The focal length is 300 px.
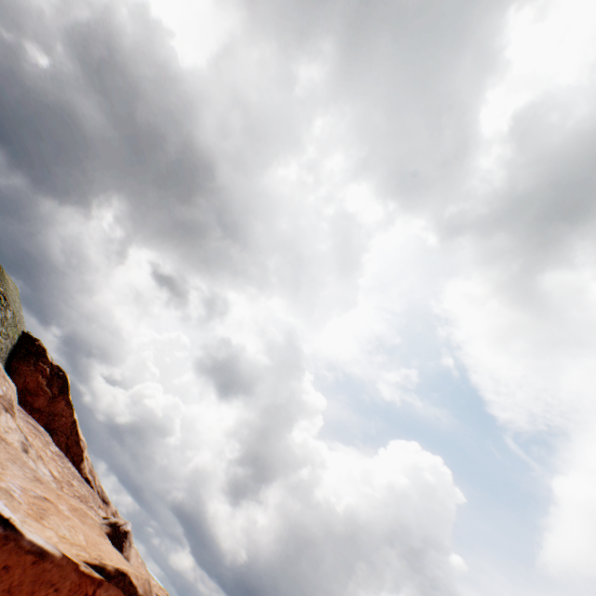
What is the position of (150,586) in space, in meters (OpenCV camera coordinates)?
(-6.04, 11.80, 12.20)

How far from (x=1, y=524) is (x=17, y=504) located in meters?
2.48

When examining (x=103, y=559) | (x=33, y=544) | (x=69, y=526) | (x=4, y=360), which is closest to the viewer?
(x=33, y=544)

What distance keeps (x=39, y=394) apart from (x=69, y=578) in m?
48.7

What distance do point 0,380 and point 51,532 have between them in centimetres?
1279

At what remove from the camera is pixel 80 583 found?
930 centimetres

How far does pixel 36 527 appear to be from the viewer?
9.57 metres

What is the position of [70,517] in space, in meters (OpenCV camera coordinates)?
(-9.44, 9.10, 12.36)

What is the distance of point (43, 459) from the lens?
28.6 meters

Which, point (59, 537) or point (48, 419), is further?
point (48, 419)

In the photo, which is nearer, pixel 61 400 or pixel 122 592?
pixel 122 592

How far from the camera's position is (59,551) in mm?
8953

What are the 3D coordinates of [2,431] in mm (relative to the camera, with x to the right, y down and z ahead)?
(-15658, 7077, 15781)

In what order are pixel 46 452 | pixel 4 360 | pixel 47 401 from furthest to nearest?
pixel 47 401
pixel 4 360
pixel 46 452

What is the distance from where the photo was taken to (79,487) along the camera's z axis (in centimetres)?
3114

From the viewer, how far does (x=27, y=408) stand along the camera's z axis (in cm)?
4316

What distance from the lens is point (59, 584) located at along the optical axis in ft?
28.9

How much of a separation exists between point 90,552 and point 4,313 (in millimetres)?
47756

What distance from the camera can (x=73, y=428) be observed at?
153 feet

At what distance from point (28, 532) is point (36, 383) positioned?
162 feet

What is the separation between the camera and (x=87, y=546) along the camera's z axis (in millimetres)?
11180

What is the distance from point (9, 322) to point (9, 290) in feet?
27.5
